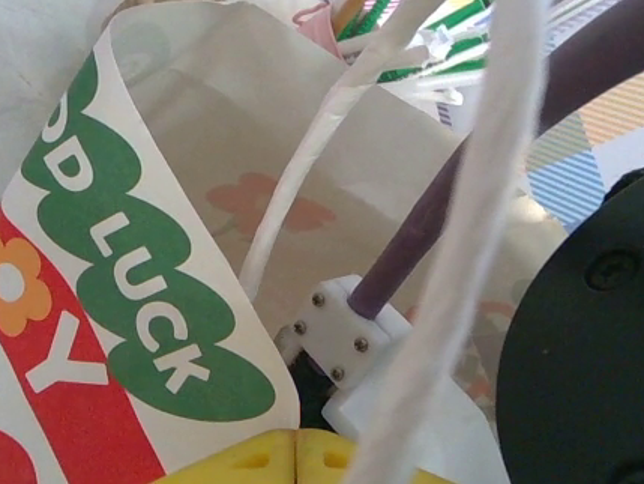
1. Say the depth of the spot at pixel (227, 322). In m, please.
The range from the camera to the spot at pixel (227, 322) is 0.106 meters.
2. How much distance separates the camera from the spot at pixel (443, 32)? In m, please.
The distance from the camera to the spot at pixel (443, 32) is 0.377 meters.
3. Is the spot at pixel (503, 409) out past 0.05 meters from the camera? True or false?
True
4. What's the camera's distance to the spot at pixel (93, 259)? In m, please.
The camera sees the spot at pixel (93, 259) at a depth of 0.117 meters.
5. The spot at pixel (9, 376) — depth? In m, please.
Along the camera's viewing axis, the spot at pixel (9, 376) is 0.127 meters out.
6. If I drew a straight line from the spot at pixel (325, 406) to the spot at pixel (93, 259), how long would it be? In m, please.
The distance of the spot at pixel (325, 406) from the spot at pixel (93, 259) is about 0.060 meters.
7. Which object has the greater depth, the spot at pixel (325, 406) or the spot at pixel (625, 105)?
Of the spot at pixel (325, 406) and the spot at pixel (625, 105), the more remote from the camera is the spot at pixel (625, 105).
